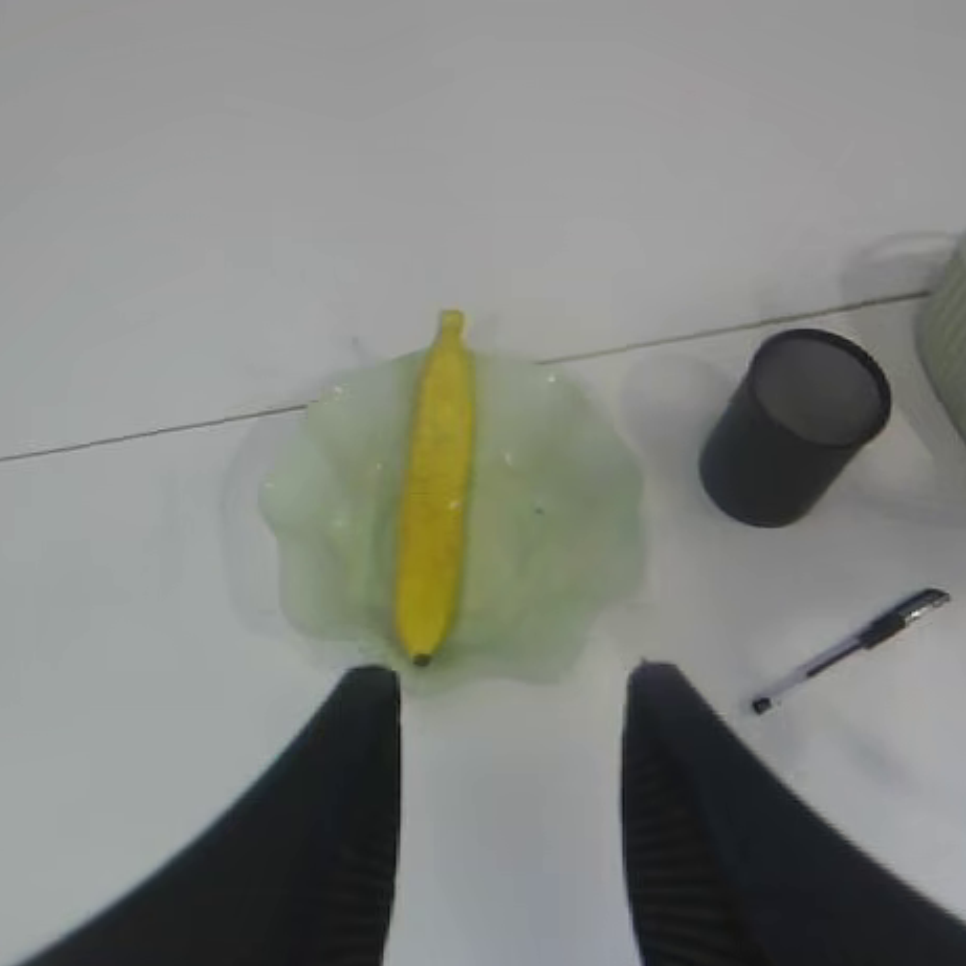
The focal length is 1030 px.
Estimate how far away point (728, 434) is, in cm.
61.7
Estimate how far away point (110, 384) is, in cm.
64.4
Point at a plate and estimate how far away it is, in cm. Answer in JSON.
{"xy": [566, 493], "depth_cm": 62.5}
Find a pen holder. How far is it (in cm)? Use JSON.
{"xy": [791, 430], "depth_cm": 56.0}
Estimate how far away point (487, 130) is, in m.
0.793
